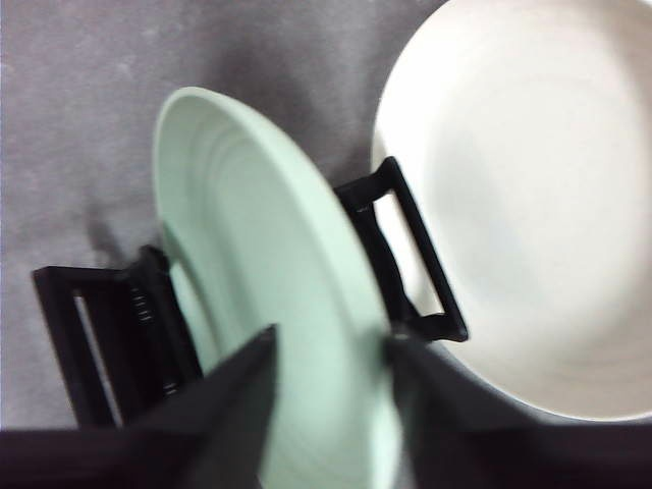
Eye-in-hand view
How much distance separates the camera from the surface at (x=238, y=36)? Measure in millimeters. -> The surface at (x=238, y=36) sits about 342 millimetres away.
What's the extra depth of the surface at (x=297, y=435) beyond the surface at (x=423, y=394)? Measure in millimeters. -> Depth difference is 114 millimetres.
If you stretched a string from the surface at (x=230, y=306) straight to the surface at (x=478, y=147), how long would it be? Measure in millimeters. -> Just about 162 millimetres.
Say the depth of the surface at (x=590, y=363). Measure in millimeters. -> 228 millimetres, roughly.
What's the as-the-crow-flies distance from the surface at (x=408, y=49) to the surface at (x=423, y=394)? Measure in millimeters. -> I'd say 187 millimetres.
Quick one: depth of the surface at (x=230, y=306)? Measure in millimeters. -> I'd say 266 millimetres.
